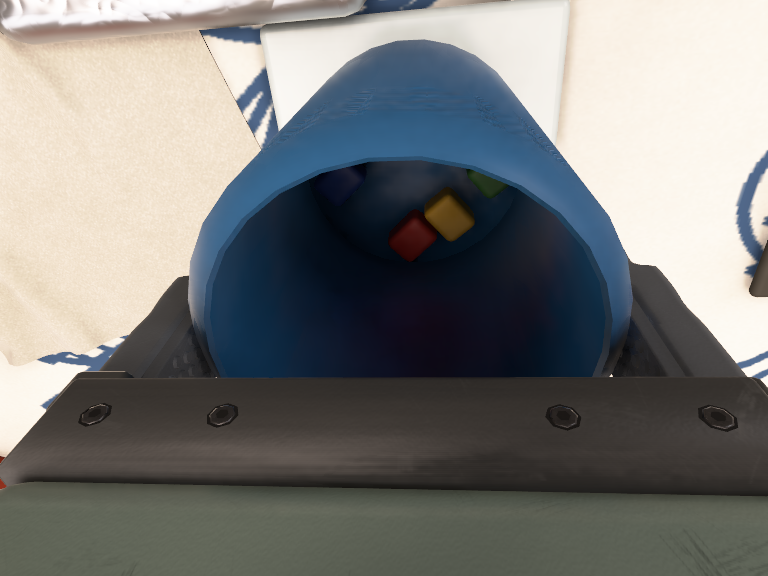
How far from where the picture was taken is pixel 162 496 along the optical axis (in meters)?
0.062

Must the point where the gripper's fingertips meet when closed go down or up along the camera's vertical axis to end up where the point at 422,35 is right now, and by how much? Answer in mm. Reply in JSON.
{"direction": "up", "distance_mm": 134}

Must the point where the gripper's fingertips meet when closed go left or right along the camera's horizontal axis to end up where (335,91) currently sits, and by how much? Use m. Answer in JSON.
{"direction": "left", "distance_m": 0.021}

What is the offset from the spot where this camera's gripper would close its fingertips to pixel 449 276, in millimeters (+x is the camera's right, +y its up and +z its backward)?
(22, -6, -63)

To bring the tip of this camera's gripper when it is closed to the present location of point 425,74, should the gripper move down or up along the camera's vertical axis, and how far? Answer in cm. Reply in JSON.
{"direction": "up", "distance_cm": 4.3}

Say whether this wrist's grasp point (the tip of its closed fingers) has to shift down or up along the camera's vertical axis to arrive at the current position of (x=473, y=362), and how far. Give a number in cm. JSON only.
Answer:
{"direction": "down", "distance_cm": 3.8}

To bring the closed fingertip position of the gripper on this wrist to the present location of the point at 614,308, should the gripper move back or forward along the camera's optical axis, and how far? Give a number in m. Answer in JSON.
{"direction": "back", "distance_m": 0.061}

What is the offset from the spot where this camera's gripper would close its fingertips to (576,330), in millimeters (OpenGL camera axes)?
(45, -24, 29)

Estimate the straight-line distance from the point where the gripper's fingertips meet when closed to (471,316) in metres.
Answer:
0.046

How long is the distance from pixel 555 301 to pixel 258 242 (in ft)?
0.318

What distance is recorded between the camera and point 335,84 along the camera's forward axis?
0.141m

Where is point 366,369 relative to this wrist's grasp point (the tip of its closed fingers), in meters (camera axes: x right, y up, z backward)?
(-0.015, -0.041, -0.012)

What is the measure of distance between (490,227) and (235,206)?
0.518ft

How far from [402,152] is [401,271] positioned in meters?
0.151

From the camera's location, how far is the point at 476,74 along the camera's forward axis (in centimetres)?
14.5

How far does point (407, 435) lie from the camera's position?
6.8cm

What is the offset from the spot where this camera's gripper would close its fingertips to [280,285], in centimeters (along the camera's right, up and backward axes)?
(-4.5, -1.1, -0.8)

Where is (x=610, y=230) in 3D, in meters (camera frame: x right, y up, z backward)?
(0.045, 0.012, -0.097)

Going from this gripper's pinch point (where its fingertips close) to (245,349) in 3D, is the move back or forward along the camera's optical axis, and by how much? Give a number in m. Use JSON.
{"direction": "back", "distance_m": 0.024}

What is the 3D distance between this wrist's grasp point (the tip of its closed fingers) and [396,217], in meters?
0.073
